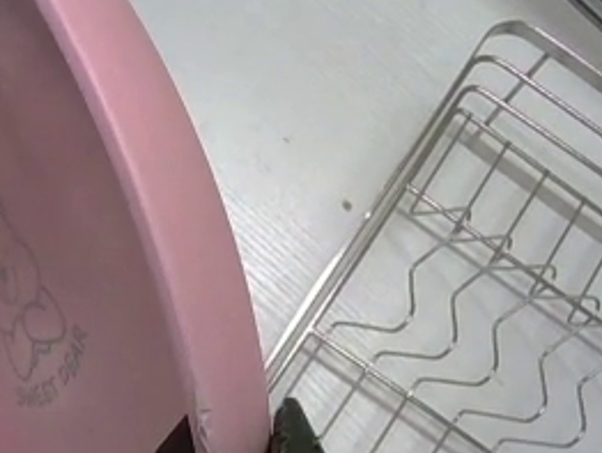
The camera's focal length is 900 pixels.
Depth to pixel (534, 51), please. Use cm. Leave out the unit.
61.7

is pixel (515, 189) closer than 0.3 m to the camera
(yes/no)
no

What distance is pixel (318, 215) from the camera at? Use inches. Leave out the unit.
22.2

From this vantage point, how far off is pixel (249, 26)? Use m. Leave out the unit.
0.588

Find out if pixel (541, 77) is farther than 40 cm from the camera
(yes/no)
yes

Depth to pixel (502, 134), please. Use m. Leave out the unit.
0.596

